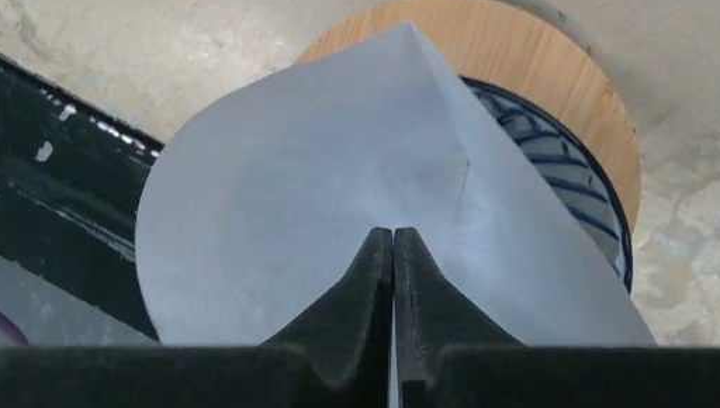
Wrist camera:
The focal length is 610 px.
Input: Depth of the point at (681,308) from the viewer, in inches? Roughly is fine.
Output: 12 inches
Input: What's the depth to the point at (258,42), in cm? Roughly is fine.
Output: 30 centimetres
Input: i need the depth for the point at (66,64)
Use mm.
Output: 325 millimetres
